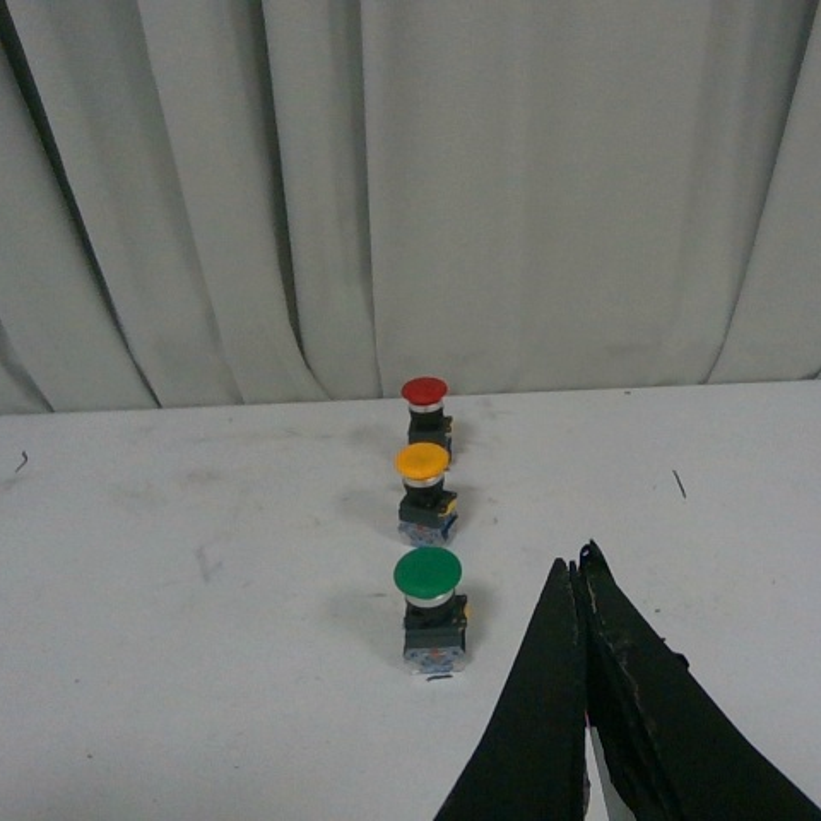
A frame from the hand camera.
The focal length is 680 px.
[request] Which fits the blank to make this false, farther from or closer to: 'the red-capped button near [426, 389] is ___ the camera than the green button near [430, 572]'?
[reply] Closer to.
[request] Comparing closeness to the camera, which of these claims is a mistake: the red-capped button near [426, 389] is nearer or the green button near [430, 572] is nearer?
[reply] The red-capped button is nearer.
